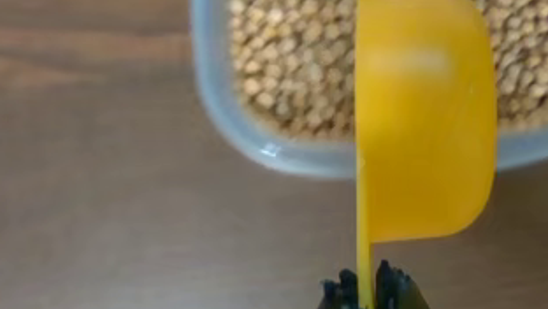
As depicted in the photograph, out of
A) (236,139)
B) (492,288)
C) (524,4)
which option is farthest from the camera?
(492,288)

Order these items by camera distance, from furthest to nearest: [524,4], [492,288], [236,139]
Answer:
[492,288] > [524,4] > [236,139]

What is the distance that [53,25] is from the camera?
11.00 inches

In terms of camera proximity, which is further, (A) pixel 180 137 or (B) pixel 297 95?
(A) pixel 180 137

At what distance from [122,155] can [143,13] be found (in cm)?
6.8

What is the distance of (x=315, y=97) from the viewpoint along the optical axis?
217mm

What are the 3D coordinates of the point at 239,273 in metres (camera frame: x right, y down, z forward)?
(-0.014, 0.053, 0.265)

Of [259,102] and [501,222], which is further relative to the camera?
[501,222]

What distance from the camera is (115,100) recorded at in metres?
0.28

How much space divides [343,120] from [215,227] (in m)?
0.09

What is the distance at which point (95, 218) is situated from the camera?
269 mm

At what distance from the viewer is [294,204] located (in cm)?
26.8

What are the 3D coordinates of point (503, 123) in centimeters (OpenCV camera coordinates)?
(9.0, -1.2, 21.3)

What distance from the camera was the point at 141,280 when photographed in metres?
0.27

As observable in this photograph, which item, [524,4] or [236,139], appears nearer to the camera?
[236,139]

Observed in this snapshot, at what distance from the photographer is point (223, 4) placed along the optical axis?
0.705 ft

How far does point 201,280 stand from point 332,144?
4.07 inches

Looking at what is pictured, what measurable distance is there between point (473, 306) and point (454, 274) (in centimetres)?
1.7

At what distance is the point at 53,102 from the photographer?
0.28 metres

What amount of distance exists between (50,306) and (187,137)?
93 mm

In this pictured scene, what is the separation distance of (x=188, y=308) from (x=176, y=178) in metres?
0.06

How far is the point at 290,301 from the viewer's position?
263 millimetres

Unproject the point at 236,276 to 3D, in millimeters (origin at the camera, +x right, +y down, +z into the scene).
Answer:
(-16, 55, 265)
